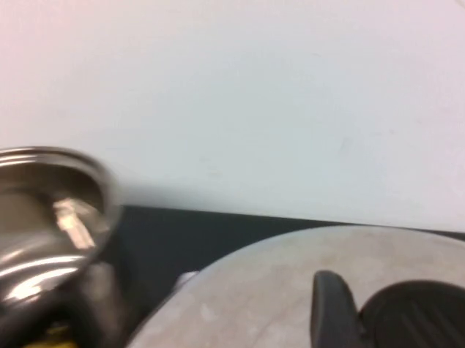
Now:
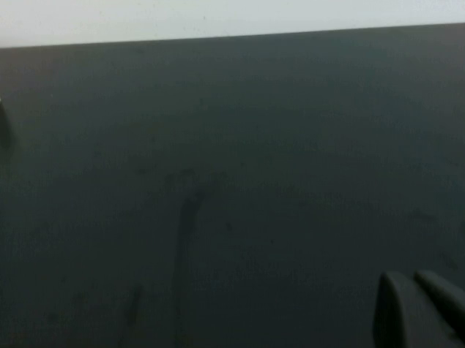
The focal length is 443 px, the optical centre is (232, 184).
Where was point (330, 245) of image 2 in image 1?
out of view
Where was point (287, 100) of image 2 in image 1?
out of view
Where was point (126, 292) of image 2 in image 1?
out of view
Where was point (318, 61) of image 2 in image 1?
out of view
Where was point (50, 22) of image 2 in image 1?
[286, 203]
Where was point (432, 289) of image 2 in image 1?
on the gripper
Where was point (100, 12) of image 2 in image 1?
[350, 200]
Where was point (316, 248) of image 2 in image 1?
out of view
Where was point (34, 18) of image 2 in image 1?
[268, 197]
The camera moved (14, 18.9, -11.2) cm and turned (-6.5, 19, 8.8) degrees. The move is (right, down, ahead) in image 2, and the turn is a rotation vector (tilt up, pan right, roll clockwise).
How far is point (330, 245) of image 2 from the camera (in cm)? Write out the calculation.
In image 1: out of view, so can't triangulate
Estimated depth ≈ 33.0 cm
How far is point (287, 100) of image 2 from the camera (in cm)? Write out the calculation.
In image 1: out of view, so can't triangulate
Estimated depth ≈ 48.5 cm
